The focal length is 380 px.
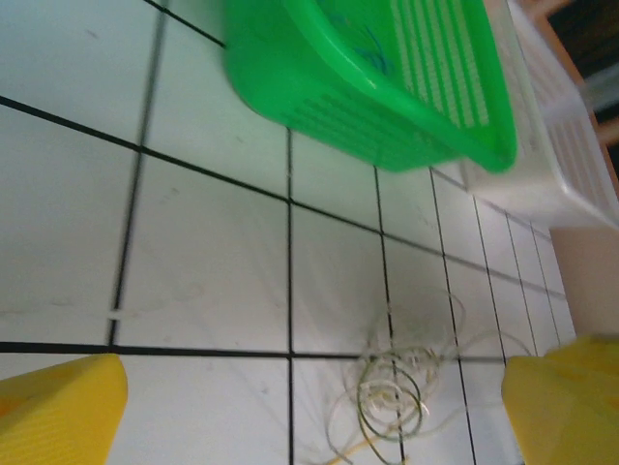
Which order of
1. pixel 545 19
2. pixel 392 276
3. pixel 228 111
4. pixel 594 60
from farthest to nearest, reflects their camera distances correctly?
pixel 594 60 > pixel 545 19 > pixel 392 276 > pixel 228 111

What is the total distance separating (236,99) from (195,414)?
0.621 ft

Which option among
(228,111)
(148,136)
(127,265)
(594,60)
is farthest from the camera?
(594,60)

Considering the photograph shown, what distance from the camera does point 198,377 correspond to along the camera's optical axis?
185 millimetres

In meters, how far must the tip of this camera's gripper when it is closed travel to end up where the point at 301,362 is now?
0.142

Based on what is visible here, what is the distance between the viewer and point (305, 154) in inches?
11.19

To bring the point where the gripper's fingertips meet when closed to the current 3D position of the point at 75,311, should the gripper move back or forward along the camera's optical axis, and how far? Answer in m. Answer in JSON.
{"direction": "forward", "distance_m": 0.065}

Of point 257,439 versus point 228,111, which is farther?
point 228,111

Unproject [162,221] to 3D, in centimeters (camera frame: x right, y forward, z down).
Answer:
(-7.4, 19.5, -0.7)

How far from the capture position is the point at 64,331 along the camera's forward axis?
6.04 inches

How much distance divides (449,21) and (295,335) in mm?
344

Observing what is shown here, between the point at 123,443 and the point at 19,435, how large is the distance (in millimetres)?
113

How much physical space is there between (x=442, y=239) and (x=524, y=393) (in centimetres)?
32.1

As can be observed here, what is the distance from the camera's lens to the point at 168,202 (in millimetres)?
200

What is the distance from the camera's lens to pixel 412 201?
0.373m

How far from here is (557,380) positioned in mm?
77

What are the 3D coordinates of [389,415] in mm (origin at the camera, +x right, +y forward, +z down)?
(57, 268, 127)

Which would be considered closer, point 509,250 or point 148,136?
point 148,136

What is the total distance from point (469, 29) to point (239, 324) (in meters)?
0.349

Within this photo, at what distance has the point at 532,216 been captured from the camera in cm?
55.2

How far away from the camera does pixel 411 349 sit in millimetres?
303

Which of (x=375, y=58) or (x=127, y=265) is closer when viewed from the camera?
(x=127, y=265)

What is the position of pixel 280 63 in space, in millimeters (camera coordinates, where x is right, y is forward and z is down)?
(-15, 211, -95)

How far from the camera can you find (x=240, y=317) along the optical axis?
21.0cm

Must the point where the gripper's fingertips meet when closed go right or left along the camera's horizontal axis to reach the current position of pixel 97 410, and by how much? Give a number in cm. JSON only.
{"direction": "left", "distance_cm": 4.7}

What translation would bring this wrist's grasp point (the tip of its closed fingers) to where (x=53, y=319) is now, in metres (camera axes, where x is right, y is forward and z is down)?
(-0.104, 0.059, 0.000)

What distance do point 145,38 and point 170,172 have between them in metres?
0.083
